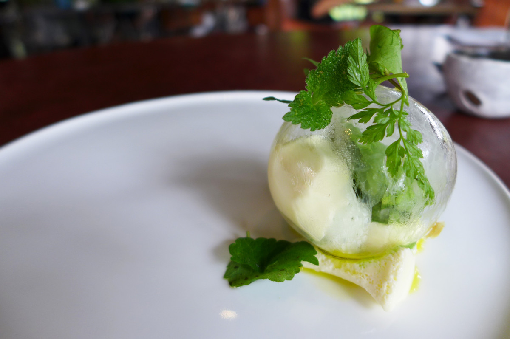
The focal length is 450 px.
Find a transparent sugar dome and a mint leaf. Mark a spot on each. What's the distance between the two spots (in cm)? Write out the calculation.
Transparent sugar dome: pixel (358, 182), depth: about 14.6 cm
Mint leaf: pixel (266, 259), depth: about 15.9 cm
Difference in the image plane: about 4.1 cm
Depth difference = 15.9 - 14.6 = 1.3 cm
Total distance = sqrt(difference in the image plane^2 + depth difference^2) = sqrt(4.1^2 + 1.3^2) = 4.3 cm
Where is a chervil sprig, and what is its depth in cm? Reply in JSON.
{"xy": [360, 94], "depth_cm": 14.9}
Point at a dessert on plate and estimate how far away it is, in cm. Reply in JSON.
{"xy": [360, 168], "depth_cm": 14.6}
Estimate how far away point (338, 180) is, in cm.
14.7
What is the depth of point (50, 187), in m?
0.20
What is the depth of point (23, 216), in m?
0.18
